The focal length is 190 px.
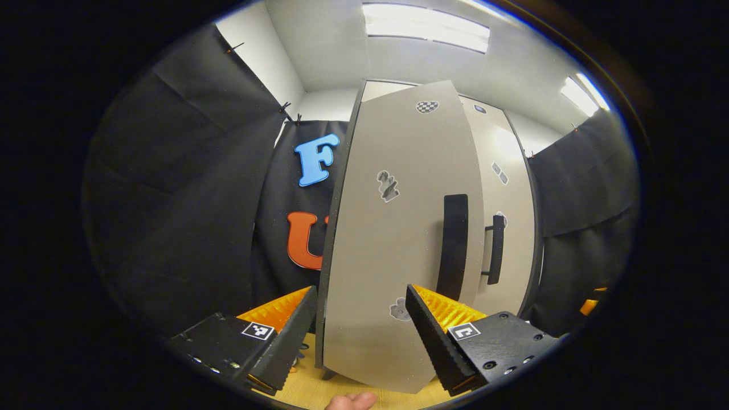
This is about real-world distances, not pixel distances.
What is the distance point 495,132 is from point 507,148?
66mm

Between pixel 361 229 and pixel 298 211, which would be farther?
pixel 298 211

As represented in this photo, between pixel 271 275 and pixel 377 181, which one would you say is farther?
pixel 271 275

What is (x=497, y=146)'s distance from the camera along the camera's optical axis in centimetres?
35.8

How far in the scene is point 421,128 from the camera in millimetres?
309

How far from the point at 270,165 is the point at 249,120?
0.319 meters

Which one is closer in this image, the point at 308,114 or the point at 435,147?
the point at 435,147

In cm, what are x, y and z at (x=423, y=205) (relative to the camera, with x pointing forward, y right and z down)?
(27.8, 9.5, -0.3)

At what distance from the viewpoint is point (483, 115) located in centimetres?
40.9

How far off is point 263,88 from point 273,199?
2.306 ft

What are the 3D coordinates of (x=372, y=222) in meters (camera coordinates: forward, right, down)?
(0.315, 0.015, 0.030)

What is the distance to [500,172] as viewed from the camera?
0.335 metres

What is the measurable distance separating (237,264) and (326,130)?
3.149ft

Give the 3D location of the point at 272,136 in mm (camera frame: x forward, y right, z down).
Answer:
(862, -514, -452)

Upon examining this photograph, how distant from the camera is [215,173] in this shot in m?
0.519

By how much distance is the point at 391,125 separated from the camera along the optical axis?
1.143 ft

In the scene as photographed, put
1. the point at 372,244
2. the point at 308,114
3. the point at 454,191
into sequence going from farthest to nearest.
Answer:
the point at 308,114
the point at 372,244
the point at 454,191

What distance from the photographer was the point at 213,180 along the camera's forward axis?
20.19 inches

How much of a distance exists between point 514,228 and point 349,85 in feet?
6.535

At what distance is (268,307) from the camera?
96 mm

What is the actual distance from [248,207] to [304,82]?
1.659 metres

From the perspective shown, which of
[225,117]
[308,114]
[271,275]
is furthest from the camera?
[308,114]

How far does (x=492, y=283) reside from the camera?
22.7 cm
